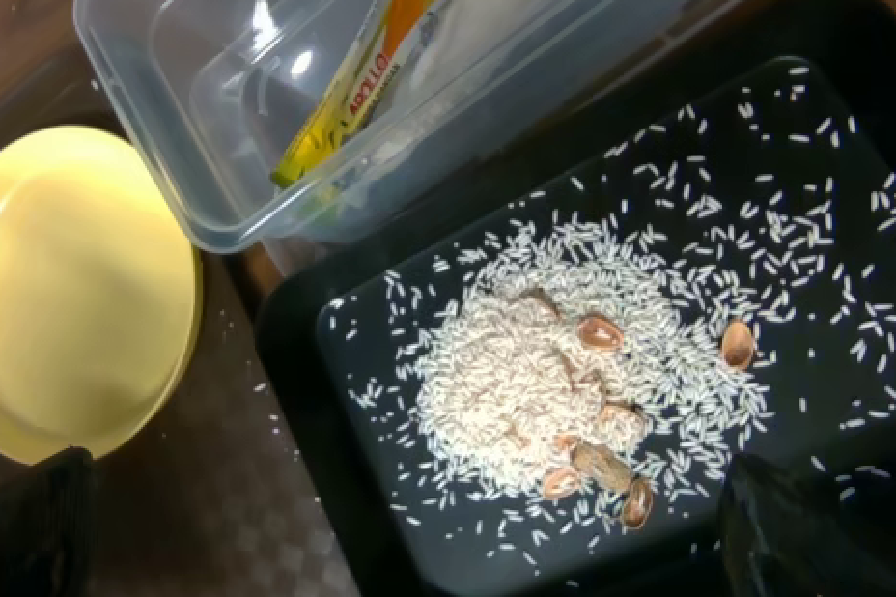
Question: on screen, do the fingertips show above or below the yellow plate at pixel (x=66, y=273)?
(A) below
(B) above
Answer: (A)

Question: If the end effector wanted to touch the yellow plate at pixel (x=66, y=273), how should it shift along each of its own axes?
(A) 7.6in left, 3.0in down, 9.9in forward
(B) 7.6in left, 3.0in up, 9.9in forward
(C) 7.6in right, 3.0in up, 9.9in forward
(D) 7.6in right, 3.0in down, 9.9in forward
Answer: (A)

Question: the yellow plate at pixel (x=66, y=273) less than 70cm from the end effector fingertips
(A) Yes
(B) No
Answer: (A)

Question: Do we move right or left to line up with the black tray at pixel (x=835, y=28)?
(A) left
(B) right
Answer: (B)

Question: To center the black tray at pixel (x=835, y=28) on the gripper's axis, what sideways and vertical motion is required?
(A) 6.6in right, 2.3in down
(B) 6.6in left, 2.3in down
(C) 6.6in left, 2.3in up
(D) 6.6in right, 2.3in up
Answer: (D)

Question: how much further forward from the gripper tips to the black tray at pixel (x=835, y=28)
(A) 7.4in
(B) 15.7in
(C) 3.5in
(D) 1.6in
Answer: (A)

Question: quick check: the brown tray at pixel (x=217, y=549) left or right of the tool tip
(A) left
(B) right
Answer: (A)

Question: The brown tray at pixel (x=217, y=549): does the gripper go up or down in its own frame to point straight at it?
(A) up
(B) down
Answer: (B)

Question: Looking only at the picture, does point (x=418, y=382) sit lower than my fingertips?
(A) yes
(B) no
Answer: (B)

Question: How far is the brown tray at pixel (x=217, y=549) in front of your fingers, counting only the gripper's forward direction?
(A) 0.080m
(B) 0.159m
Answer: (B)

